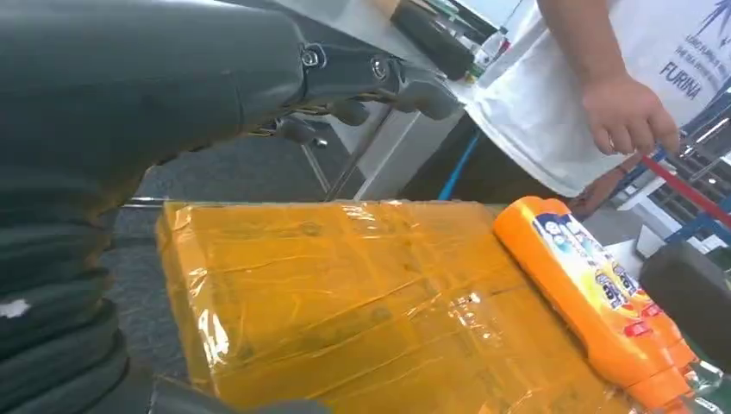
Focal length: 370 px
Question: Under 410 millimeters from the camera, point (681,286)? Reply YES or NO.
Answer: NO

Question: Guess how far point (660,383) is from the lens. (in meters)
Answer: About 0.378 meters from the camera.

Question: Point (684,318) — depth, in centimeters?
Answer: The camera is 70.9 centimeters from point (684,318).

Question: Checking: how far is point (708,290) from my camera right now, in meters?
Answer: Roughly 0.686 meters from the viewpoint.

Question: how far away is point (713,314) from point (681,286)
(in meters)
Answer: 0.063 meters

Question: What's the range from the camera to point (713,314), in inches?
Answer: 26.7 inches or so.

